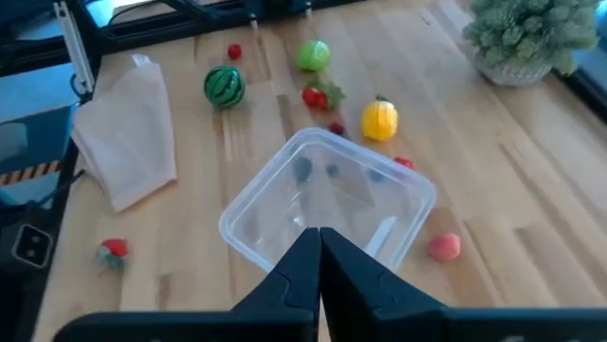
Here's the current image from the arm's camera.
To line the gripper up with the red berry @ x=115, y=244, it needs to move 21.3 cm left.
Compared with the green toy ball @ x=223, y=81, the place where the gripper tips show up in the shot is lower.
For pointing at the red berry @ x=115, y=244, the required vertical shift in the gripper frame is down.
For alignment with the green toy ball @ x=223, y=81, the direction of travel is left.
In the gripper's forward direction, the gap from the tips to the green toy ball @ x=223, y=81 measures 41.9 cm.
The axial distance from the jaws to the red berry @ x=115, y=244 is 24.5 cm.
